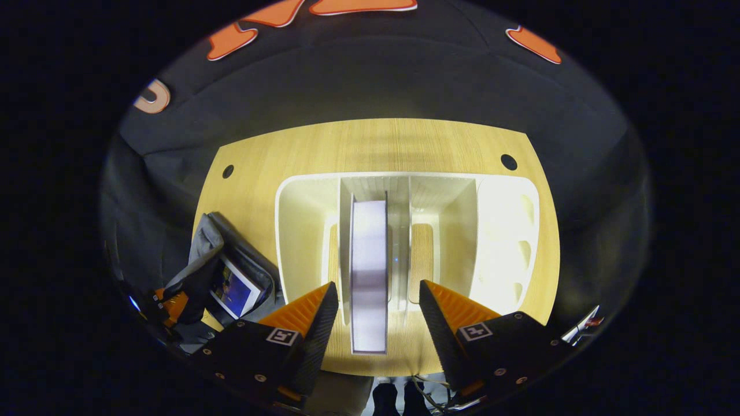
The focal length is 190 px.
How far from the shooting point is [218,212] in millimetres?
439

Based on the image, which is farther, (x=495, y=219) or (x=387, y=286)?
(x=495, y=219)

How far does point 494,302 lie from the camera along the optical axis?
0.180 metres

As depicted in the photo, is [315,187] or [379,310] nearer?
[379,310]

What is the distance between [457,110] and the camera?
0.383 meters

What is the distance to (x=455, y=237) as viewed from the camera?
27.4 cm

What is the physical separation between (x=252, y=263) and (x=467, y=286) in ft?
1.391

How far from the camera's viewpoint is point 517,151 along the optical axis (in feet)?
1.301

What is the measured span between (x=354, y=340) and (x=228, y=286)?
1.383 ft

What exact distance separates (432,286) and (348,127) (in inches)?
19.29

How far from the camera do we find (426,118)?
44.9cm

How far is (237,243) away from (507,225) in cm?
54.7

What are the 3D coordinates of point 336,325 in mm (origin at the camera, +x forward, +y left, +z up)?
(314, 72, -263)

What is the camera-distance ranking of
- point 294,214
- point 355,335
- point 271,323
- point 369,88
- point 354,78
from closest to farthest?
point 271,323 → point 355,335 → point 294,214 → point 354,78 → point 369,88

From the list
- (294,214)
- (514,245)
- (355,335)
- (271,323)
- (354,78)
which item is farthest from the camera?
(354,78)

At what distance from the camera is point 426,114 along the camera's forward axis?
0.426 m

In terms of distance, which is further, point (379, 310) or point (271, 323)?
point (379, 310)

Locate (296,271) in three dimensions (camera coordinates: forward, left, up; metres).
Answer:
(0.257, 0.116, -0.102)

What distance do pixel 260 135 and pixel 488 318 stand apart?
731 millimetres

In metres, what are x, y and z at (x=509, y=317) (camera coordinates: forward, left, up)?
(0.063, -0.074, -0.064)

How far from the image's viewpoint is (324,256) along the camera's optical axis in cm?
35.7

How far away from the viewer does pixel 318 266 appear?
0.347 metres

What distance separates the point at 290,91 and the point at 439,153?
40.1cm
